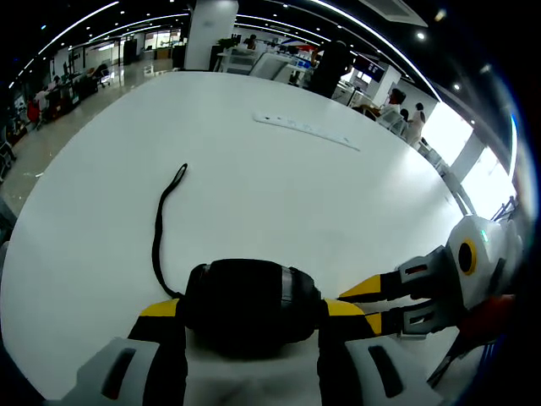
Measure the spot at pixel 405,221 to the spot at pixel 319,257, straight line. [centimetres]
Answer:
26.9
For the spot at pixel 148,297 and the spot at pixel 260,217, whose distance to the camera is larger?
Answer:
spot at pixel 260,217
More than 170 cm between the camera and the spot at pixel 210,67? Write 1 for yes and 0 for no.
Answer:
1
Could you tell me how far apart the spot at pixel 148,297 and the spot at pixel 260,217 really are, in centimetres?
Answer:
15.1
